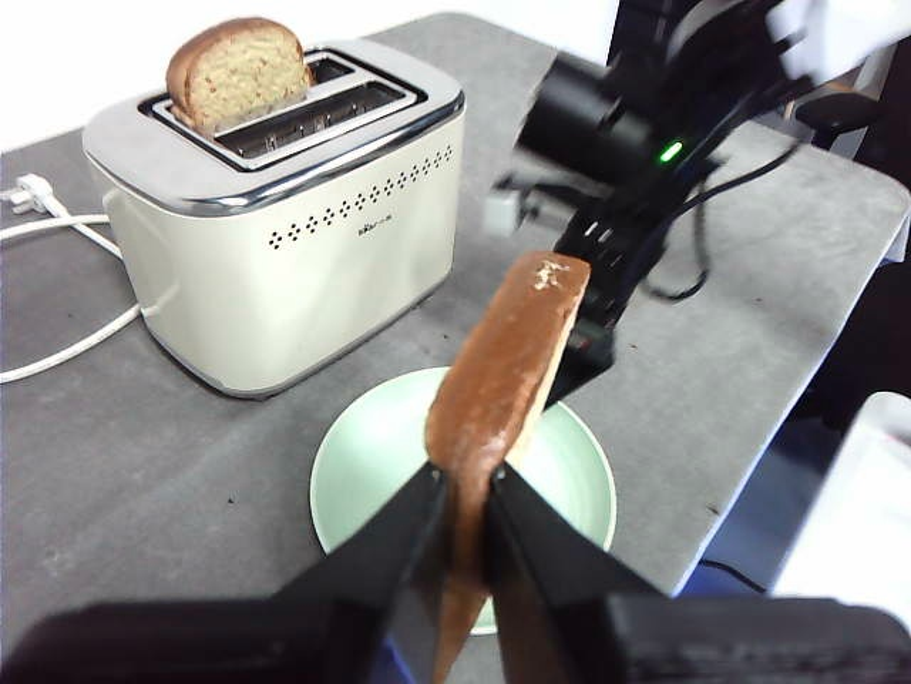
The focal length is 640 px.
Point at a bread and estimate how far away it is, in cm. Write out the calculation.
Pixel: (242, 70)
Edges: (173, 97), (299, 45)
Apparent size = sqrt((299 - 173)**2 + (97 - 45)**2) = 136 px
True size ~ 9.6 cm
Depth = focal length * true size / apparent size = 640 * 9.6 / 136 = 45.2 cm
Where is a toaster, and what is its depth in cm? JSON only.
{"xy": [279, 238], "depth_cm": 39.1}
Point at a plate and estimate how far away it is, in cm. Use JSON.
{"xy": [372, 449], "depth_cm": 45.6}
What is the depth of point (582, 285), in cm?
15.5
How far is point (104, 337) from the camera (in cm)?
51.5
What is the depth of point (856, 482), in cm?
47.2
